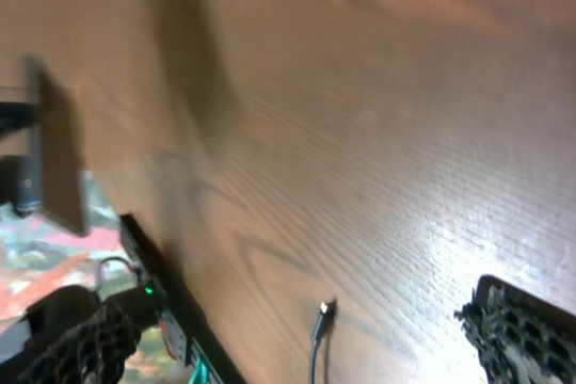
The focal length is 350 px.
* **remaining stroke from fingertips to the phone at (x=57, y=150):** 0.256 m
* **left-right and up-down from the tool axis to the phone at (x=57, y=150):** left 0.232 m; down 0.036 m
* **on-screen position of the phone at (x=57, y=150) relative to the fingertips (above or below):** above
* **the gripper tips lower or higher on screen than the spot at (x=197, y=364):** higher
